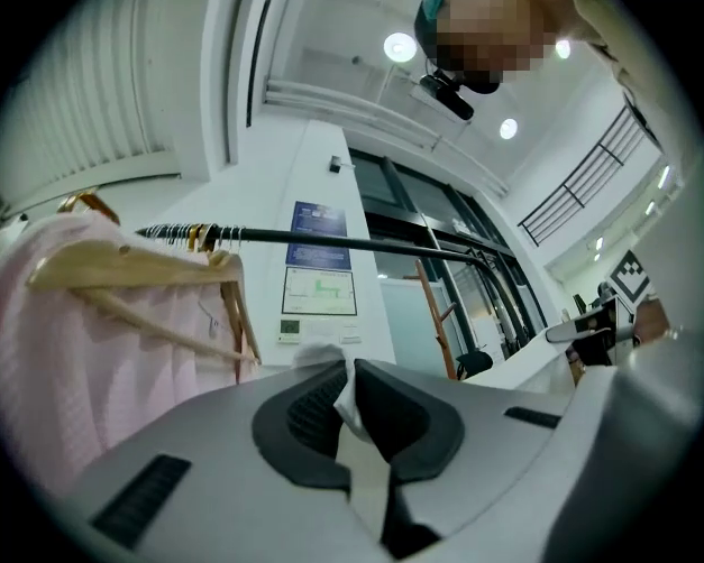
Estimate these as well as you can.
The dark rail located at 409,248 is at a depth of 15.5 inches.
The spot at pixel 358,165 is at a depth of 98.0 inches.
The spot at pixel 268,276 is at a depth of 25.4 inches.
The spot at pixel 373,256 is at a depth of 34.9 inches.
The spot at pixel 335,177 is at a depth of 46.5 inches.
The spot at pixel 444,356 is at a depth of 23.5 inches.
